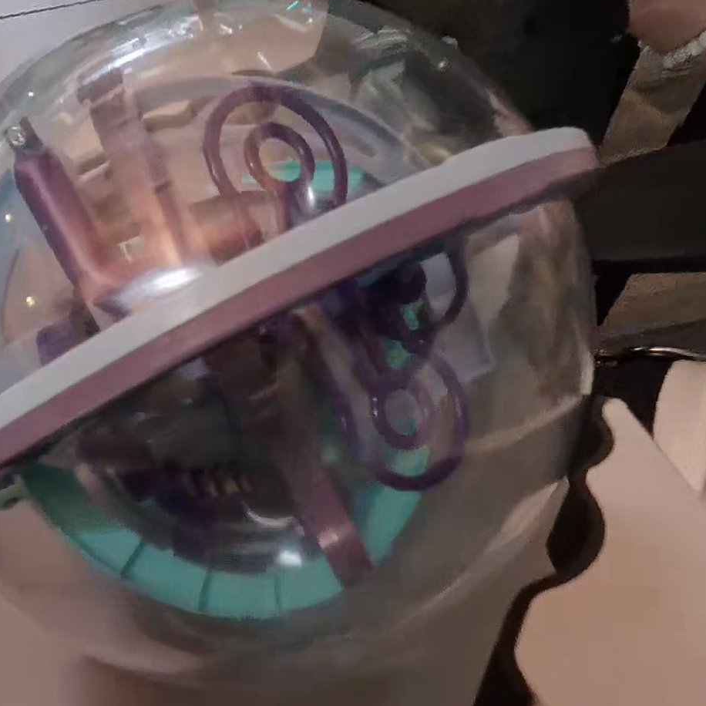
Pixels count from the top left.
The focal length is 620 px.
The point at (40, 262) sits 4 inches from the camera.
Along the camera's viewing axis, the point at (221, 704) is 7 inches out.
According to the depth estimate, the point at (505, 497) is 4 inches from the camera.
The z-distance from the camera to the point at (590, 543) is 4 inches.
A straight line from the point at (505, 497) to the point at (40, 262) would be 3 inches long.
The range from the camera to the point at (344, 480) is 4 inches.
